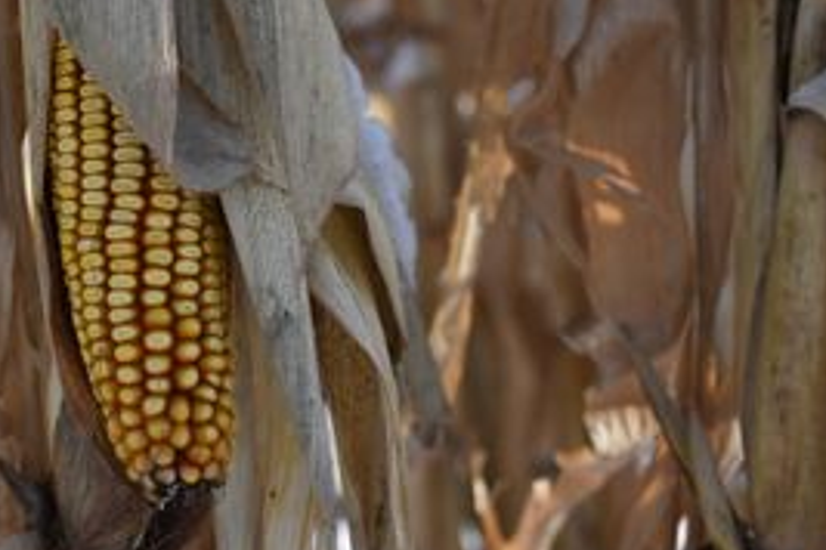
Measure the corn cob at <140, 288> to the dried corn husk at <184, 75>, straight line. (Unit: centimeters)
5.8cm
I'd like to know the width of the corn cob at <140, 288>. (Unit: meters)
0.041m
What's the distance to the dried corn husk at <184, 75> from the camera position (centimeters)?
73.9cm
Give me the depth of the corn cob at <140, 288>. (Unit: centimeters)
71.4cm
